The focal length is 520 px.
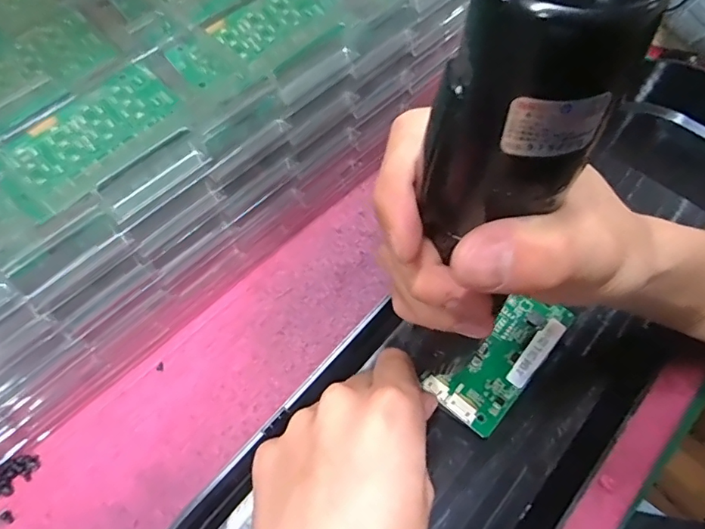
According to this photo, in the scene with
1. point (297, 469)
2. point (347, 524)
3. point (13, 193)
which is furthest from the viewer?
point (13, 193)

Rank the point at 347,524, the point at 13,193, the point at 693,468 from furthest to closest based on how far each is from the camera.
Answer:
the point at 693,468 > the point at 13,193 > the point at 347,524

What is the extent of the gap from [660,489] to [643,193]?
0.774 m

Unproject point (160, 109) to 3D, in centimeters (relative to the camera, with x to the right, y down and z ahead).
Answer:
(-10.1, -8.2, 27.4)

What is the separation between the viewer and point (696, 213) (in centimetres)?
35.0

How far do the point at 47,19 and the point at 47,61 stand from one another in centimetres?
3.5

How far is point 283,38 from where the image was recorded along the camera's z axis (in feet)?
0.988

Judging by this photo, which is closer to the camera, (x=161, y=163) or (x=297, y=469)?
(x=297, y=469)

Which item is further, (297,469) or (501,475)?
(501,475)

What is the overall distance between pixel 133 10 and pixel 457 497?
0.333 metres

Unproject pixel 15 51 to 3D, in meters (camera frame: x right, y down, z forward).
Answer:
(-0.191, -0.121, 0.295)

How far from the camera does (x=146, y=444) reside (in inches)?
11.24

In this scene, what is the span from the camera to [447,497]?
275mm

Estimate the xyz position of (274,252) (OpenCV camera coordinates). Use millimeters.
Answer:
(-51, -8, 343)

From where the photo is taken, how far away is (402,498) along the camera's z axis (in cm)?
19.0

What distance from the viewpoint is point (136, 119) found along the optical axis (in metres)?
0.271

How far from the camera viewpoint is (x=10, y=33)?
302mm

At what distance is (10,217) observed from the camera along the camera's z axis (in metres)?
0.246

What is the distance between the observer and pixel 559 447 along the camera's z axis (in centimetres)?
29.0

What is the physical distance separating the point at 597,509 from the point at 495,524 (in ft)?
0.184

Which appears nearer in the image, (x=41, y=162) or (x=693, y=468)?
(x=41, y=162)

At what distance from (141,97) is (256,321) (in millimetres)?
142

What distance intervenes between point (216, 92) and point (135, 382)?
0.173m
